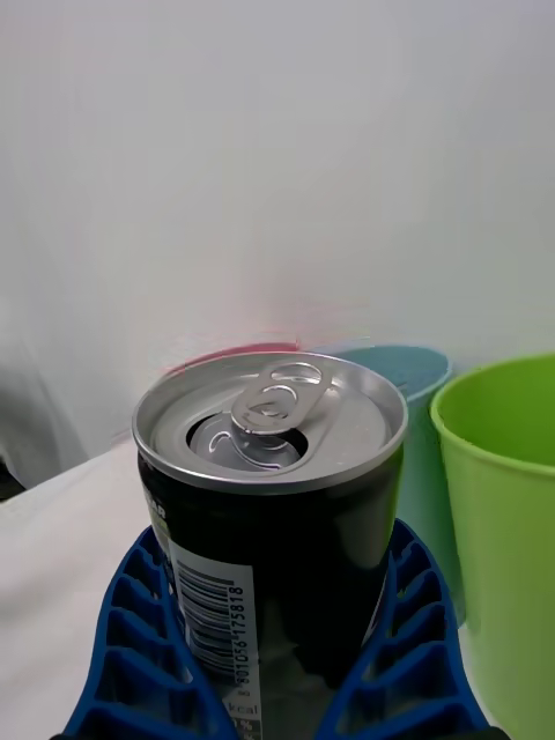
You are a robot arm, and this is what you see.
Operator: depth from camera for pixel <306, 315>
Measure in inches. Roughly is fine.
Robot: 21
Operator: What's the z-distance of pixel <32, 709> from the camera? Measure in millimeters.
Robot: 397
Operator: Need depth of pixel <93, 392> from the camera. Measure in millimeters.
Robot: 1167
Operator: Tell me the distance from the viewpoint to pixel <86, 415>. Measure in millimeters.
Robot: 1281
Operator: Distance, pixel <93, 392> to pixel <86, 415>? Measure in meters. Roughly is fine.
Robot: 0.15
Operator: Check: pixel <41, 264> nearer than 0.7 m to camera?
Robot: no
